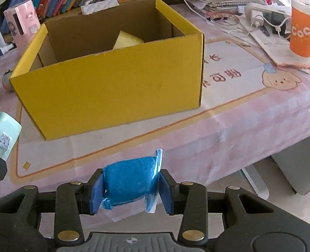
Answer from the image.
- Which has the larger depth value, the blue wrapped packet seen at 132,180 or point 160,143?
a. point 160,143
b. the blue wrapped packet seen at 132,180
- a
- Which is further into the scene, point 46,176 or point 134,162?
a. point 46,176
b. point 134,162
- a
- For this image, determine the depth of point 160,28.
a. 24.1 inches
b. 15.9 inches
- b
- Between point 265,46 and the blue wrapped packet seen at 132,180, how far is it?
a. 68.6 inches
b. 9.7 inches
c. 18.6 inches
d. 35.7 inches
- c
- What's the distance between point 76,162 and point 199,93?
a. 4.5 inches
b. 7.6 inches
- b
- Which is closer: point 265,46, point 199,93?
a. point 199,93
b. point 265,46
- a
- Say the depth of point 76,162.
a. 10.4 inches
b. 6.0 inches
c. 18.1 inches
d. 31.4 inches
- a
